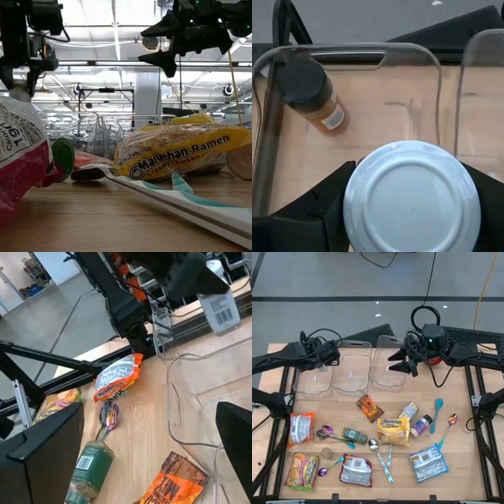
Operator: Tell me the along-axis distance from the gripper's tips to the barcode label at (218,306). (in cm) Answer in JSON.
Robot: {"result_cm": 26.4}
Operator: vertical offset, wrist-cam image, gripper line to the barcode label at (218,306)
(in cm) Answer in JSON. Use signs: + is up.
Robot: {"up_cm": 1.7}
Operator: how much left or right till im lined up with the barcode label at (218,306)
(in cm) Answer in JSON. Count left as positive.
Robot: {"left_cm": -12.3}
